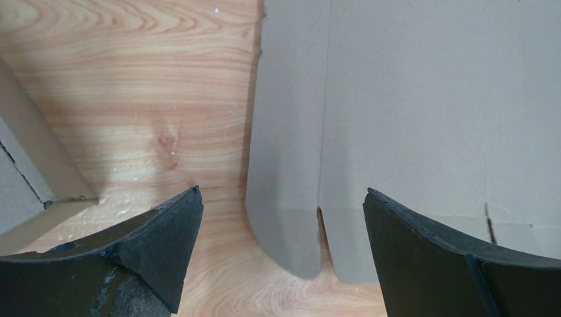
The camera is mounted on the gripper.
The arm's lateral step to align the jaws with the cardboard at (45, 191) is 11.0 centimetres to the left.
